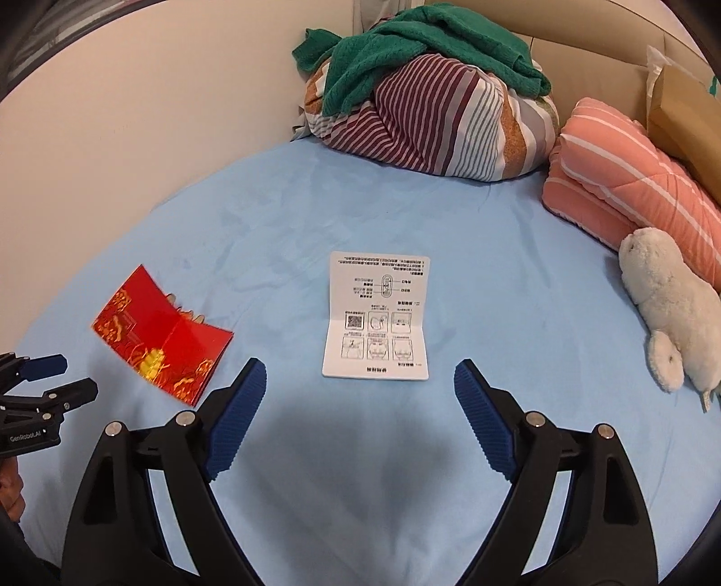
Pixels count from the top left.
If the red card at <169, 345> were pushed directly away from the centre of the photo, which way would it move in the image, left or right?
left
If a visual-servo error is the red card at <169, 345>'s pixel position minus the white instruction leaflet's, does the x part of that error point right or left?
left
